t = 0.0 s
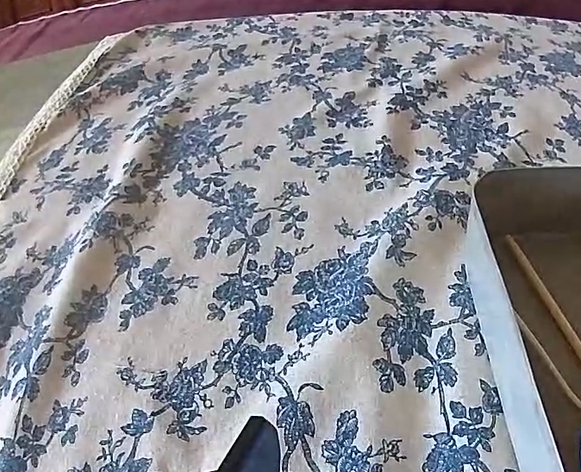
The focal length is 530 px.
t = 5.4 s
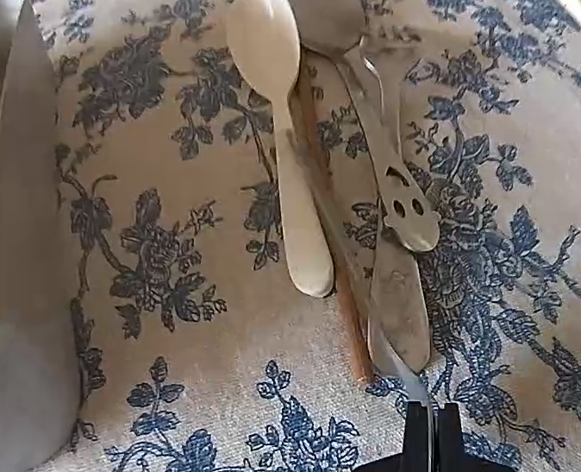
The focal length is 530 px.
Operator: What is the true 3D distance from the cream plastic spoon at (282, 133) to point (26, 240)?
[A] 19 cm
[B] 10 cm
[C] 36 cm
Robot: [B] 10 cm
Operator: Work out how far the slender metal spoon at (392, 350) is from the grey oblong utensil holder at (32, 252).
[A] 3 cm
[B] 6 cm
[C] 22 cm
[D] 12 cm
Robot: [D] 12 cm
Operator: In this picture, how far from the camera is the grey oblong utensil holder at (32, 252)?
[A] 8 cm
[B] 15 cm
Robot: [B] 15 cm
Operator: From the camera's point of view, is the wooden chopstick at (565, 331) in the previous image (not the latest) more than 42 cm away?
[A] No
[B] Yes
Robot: [A] No
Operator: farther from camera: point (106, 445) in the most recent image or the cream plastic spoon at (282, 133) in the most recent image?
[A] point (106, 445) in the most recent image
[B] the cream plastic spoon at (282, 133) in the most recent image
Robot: [B] the cream plastic spoon at (282, 133) in the most recent image
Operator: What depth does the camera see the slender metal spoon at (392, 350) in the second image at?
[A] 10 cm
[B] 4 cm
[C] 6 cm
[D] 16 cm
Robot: [D] 16 cm
